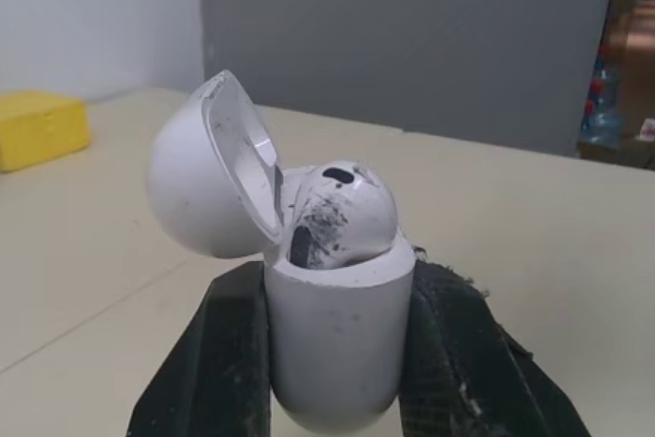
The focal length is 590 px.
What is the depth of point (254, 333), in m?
0.071
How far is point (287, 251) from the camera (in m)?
0.075
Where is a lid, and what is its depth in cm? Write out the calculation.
Pixel: (214, 178)
Opposite edges: (180, 110), (251, 253)
Span in the image = √((251 − 180)² + (253 − 110)²) = 160 px
Actual span ≈ 2.1 cm
Depth = focal length × actual span ÷ span in the image = 590 × 2.1 ÷ 160 = 7.7 cm
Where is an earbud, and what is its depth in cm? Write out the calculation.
Pixel: (346, 212)
Opposite edges: (343, 161), (343, 267)
Span in the image = 267 − 161 = 106 px
Actual span ≈ 1.4 cm
Depth = focal length × actual span ÷ span in the image = 590 × 1.4 ÷ 106 = 7.8 cm
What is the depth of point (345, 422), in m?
0.081
